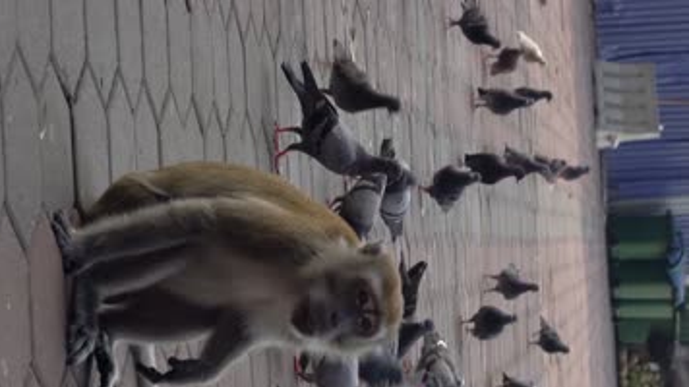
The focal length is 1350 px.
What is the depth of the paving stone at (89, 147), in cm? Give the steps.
Edges: (86, 71), (93, 200)
Real span ≈ 30.8 cm
Apparent span = √((93 − 86)² + (200 − 71)²) = 129 px
Distance from the camera = focal length × real span ÷ apparent span = 1350 × 30.8 ÷ 129 = 322.3 cm
